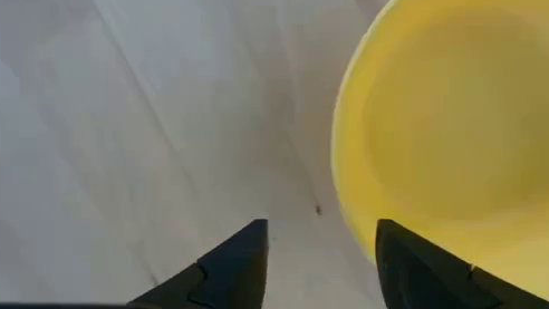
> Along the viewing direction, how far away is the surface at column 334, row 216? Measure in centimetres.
~15.9cm
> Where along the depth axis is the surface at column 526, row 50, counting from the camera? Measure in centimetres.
~12.8cm
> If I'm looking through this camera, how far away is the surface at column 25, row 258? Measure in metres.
~0.179m
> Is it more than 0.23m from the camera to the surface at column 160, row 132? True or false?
false
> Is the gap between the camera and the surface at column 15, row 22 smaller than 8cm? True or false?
false
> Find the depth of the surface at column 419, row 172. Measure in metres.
~0.138m
